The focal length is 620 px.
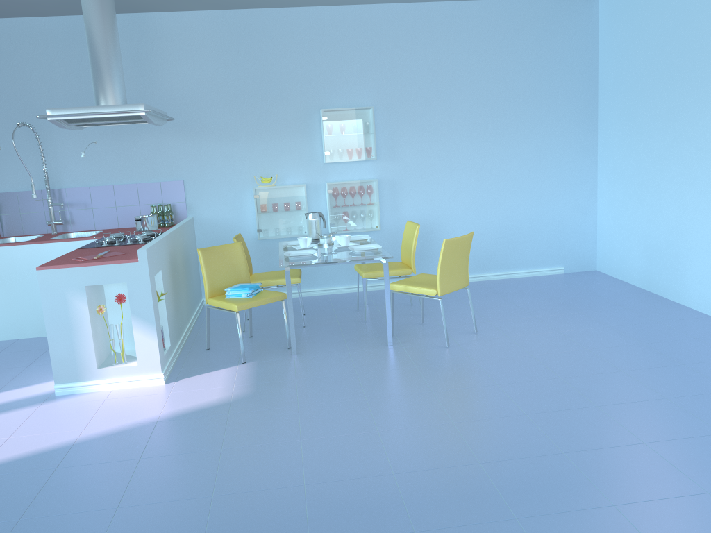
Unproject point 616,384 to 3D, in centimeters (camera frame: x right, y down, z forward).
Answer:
(135, 61, 318)

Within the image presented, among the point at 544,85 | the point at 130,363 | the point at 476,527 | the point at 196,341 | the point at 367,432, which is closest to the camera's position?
the point at 476,527

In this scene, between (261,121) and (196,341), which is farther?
(261,121)

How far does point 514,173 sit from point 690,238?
67.1 inches

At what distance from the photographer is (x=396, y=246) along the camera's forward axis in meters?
5.66

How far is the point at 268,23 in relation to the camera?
17.0ft

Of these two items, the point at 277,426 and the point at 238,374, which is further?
the point at 238,374

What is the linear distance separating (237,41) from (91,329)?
2.86 meters

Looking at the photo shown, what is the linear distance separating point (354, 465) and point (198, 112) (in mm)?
3701

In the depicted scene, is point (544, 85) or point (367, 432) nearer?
point (367, 432)

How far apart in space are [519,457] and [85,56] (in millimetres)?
4601

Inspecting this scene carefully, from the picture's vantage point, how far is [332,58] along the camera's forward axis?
531 cm

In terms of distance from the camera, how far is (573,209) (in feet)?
19.1

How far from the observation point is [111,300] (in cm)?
383

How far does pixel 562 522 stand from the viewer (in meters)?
2.06

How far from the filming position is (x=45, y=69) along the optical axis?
5.04m

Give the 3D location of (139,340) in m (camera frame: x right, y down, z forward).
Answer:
(-1.25, 0.43, 3.55)

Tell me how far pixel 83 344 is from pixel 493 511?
2.48 metres

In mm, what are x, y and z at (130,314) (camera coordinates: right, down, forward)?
(-1282, 272, 3516)

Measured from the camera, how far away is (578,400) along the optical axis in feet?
9.90

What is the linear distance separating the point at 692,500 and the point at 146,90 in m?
4.79

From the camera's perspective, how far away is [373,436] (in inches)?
109

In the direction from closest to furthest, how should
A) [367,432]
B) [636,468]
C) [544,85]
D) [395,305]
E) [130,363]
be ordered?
[636,468] < [367,432] < [130,363] < [395,305] < [544,85]
